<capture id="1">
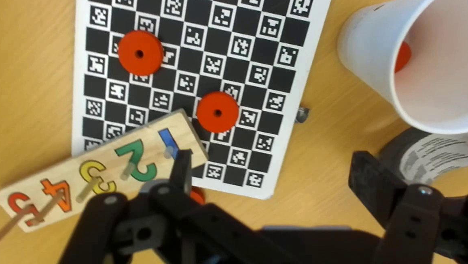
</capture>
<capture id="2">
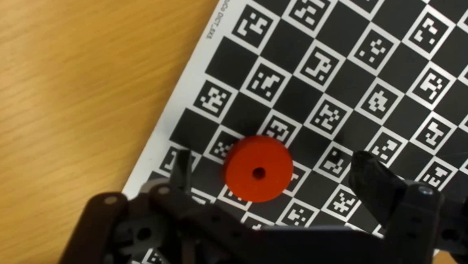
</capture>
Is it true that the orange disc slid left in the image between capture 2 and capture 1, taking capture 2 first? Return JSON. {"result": "yes"}
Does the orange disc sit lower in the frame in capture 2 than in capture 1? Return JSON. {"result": "yes"}
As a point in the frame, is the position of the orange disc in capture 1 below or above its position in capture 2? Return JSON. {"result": "above"}
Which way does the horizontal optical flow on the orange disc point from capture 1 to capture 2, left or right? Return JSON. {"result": "right"}
